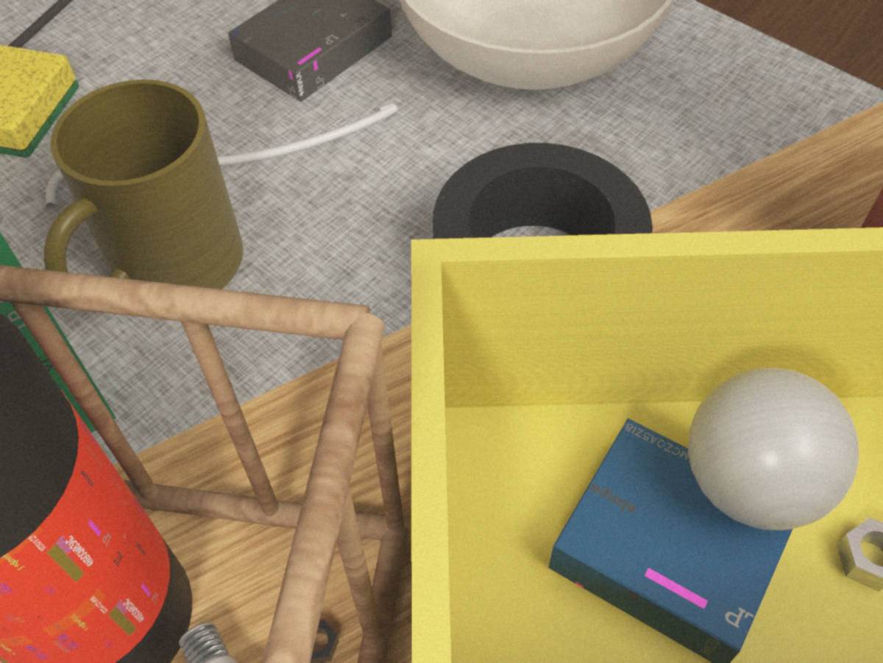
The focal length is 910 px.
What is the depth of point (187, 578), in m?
0.413
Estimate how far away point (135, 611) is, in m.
0.349
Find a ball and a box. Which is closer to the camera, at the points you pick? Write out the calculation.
Ball: pixel (773, 448), depth ≈ 34.8 cm
Box: pixel (667, 547), depth ≈ 39.0 cm
Comparison: 34.8 < 39.0
Closer to the camera: ball
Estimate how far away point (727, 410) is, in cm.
36.3
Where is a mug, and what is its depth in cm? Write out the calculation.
Location: (155, 208)
Edge pixels: (63, 177), (226, 186)
Size in the image = √((226 − 63)² + (186 − 177)²) = 163 px
Physical size ≈ 8.0 cm
Depth = focal length × physical size ÷ size in the image = 910 × 8.0 ÷ 163 = 44.7 cm
